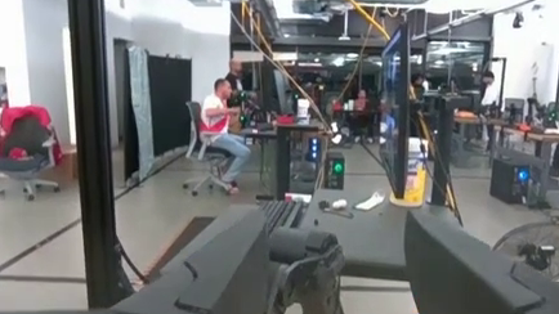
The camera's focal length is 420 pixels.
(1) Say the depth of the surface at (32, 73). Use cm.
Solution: 516 cm.
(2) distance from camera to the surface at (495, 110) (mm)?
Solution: 5555 mm.
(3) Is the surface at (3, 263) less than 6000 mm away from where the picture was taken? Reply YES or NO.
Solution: YES.
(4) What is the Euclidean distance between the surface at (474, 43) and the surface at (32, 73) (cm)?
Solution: 570 cm.
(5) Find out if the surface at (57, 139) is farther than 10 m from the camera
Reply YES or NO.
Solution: NO.
